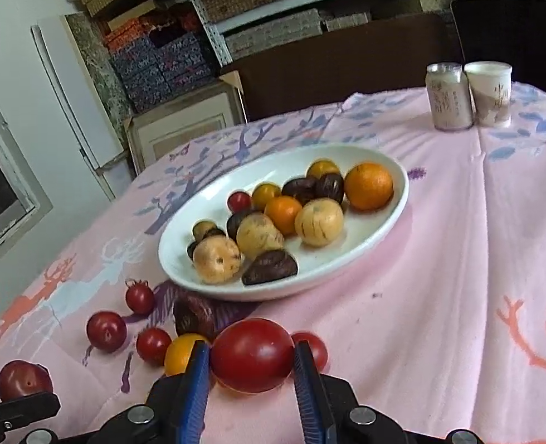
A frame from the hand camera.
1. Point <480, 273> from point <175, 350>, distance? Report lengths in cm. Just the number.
22.3
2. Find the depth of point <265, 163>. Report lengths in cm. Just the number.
44.8
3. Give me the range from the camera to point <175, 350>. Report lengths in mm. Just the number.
215
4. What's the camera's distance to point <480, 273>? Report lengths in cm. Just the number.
21.4
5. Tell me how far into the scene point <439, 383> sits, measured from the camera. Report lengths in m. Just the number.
0.160
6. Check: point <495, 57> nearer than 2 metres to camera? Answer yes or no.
Yes.
